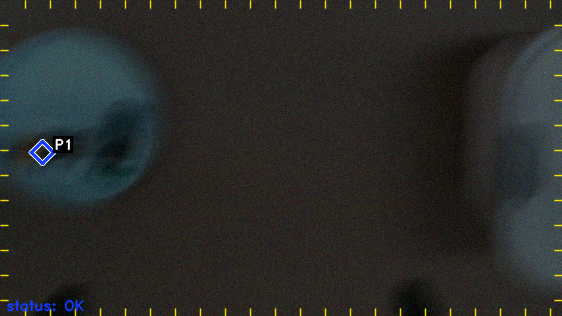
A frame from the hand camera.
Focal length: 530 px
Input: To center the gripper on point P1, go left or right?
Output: Left
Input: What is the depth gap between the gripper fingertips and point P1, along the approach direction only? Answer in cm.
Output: 36.1 centimetres
